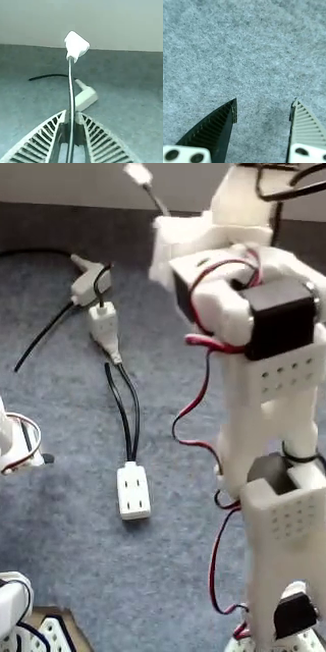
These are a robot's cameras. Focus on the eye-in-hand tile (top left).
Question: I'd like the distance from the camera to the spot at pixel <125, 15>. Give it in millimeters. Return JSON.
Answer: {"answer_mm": 374}

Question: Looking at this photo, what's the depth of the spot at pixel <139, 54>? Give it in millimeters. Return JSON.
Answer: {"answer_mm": 427}

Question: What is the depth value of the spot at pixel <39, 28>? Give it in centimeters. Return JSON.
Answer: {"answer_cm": 45.9}

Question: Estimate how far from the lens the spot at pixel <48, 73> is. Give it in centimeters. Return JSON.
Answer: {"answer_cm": 47.6}

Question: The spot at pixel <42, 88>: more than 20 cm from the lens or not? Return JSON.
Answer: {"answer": true}

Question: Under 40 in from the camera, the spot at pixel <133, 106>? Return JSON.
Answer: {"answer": true}

